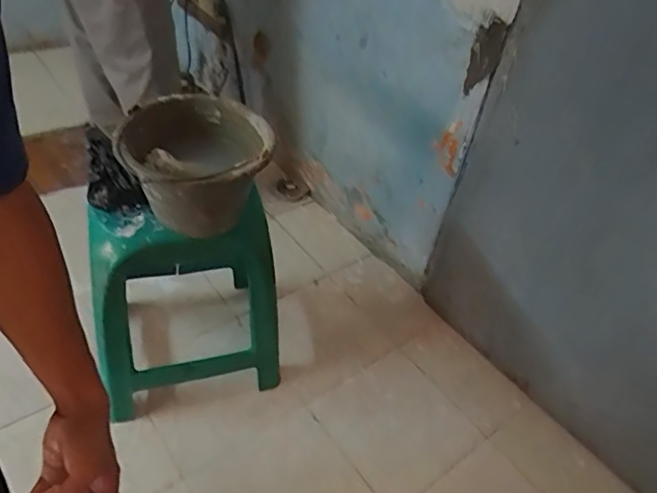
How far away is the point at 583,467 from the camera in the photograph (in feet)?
3.933

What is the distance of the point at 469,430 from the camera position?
120.8 centimetres

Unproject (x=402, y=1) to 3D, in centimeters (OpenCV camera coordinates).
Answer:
(16.8, -56.0, 121.1)

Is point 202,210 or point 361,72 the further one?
point 361,72

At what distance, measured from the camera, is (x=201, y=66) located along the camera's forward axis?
2.051 meters

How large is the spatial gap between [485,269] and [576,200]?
31.6 cm

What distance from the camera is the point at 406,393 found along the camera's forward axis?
1259 mm

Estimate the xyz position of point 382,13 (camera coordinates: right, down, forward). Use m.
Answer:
(0.130, -0.562, 1.277)

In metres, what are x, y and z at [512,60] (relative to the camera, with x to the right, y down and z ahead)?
(0.344, -0.347, 0.986)

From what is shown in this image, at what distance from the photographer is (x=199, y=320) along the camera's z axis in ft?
4.451

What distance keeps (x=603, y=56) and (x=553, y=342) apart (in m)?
0.800

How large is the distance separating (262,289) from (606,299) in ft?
2.556

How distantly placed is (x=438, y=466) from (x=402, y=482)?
91 mm

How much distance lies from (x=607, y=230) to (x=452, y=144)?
0.380 metres

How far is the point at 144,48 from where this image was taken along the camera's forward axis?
1301 millimetres

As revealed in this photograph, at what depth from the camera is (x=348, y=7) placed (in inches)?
53.25

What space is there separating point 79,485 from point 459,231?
41.45 inches

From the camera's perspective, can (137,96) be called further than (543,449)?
Yes

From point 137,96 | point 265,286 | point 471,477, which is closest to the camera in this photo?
point 265,286

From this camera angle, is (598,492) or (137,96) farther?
(137,96)

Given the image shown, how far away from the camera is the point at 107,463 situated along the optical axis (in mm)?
538

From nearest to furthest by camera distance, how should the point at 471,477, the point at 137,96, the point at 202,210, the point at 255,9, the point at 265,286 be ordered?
the point at 202,210 < the point at 265,286 < the point at 471,477 < the point at 137,96 < the point at 255,9

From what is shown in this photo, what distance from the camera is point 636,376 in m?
1.208
